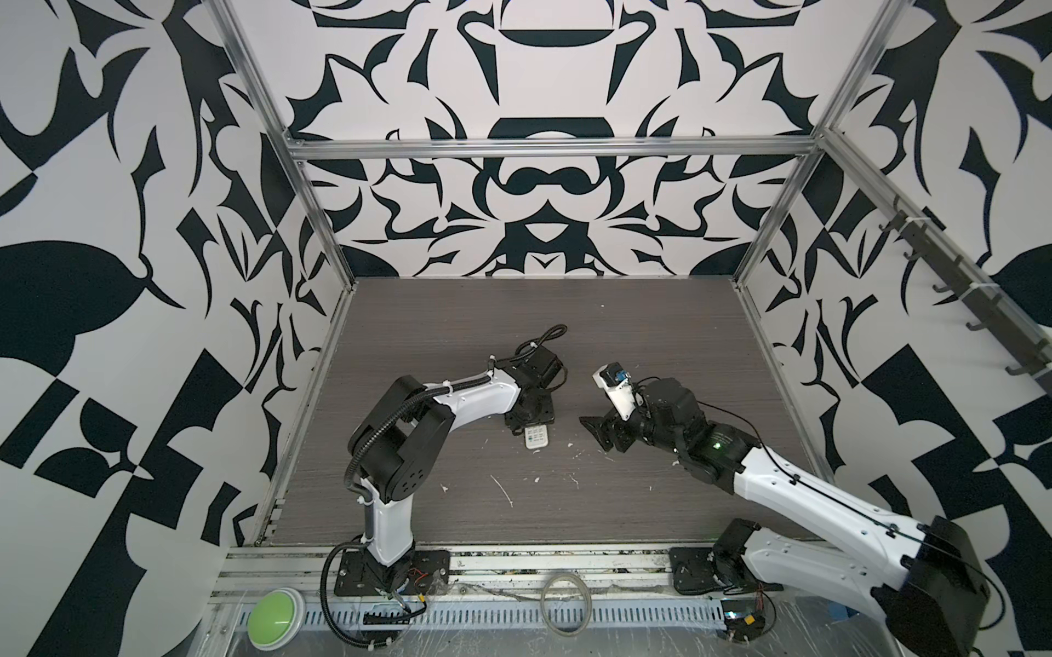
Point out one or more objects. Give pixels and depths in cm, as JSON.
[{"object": "white remote control", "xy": [536, 438], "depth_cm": 89.7}, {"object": "green push button", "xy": [276, 617], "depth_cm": 71.5}, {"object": "white slotted cable duct", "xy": [439, 617], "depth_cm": 71.3}]
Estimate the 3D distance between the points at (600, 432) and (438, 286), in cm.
70.7
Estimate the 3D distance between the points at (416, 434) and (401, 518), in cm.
18.8
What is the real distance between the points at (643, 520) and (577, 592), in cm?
18.2
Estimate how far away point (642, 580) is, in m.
0.750
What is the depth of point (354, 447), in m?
0.507
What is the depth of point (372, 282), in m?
1.240
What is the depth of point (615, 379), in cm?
67.4
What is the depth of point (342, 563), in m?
0.756
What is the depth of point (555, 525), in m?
0.811
